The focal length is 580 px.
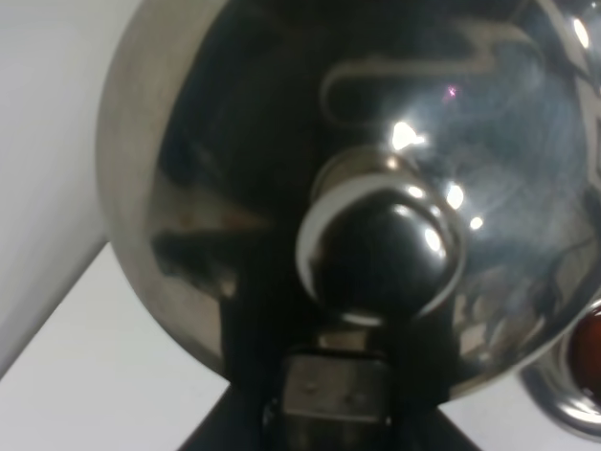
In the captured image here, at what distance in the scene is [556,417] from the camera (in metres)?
0.321

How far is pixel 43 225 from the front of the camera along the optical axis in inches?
18.03

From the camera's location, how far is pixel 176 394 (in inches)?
15.37

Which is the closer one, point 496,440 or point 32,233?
point 496,440

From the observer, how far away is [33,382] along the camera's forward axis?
431mm

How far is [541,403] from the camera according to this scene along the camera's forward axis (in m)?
0.325

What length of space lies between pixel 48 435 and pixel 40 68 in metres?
0.255

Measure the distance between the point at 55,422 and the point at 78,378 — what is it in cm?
3.8

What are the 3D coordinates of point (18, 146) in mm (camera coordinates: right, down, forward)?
(-192, -54, 401)

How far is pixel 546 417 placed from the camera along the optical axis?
1.061ft

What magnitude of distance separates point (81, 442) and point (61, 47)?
10.63 inches

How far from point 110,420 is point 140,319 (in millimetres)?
72

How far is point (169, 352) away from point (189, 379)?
0.076ft

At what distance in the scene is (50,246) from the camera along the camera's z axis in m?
0.474

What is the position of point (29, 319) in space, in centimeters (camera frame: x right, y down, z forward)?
(-22.2, 7.7, 48.1)

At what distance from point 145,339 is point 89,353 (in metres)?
0.047

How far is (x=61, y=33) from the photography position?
0.385 metres

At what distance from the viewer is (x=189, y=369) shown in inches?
15.38

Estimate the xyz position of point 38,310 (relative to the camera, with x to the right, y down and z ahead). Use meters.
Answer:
(-0.214, 0.070, 0.481)

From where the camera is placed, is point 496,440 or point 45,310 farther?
point 45,310
